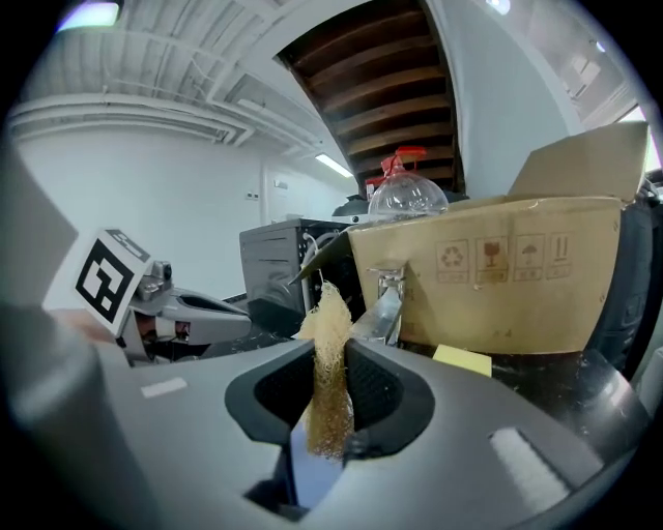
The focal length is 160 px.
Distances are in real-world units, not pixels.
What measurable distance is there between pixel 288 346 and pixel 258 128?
2563mm

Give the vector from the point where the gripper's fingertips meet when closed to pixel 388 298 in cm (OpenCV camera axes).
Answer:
(9.3, 0.4, 12.4)

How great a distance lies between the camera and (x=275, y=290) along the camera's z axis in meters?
0.709

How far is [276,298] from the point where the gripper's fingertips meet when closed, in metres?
0.678

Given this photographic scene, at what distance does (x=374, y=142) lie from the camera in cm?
142.0

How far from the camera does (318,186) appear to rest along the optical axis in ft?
10.965

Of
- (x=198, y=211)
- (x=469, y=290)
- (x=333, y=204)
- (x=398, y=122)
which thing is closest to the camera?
(x=469, y=290)

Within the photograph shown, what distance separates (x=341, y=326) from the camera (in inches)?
3.96

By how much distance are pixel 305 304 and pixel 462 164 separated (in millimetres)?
2181

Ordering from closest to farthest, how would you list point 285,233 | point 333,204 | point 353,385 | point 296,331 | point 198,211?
point 353,385
point 296,331
point 285,233
point 198,211
point 333,204

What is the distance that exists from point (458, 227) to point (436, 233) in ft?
0.108

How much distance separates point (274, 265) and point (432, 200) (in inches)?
25.41

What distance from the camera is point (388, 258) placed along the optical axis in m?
0.267

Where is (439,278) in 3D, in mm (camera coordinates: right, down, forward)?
(171, 28, 222)

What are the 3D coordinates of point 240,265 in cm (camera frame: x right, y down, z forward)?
(-133.8, 5.3, 207.1)

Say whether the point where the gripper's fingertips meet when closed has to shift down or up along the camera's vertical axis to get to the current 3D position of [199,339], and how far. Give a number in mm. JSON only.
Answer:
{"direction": "down", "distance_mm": 27}

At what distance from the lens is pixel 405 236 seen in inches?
9.35

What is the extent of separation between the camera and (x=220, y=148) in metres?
1.604

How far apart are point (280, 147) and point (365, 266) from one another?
306.0cm

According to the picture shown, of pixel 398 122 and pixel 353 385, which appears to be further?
pixel 398 122

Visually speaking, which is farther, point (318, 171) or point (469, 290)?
point (318, 171)

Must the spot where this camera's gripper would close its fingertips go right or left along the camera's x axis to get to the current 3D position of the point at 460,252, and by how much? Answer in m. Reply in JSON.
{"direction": "right", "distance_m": 0.194}

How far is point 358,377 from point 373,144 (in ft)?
6.404

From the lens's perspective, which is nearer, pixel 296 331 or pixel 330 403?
pixel 330 403

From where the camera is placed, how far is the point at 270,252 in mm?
680

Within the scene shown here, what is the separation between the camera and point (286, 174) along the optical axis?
2.612 m

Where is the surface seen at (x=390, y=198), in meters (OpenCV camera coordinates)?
(0.155, -0.175, 0.398)
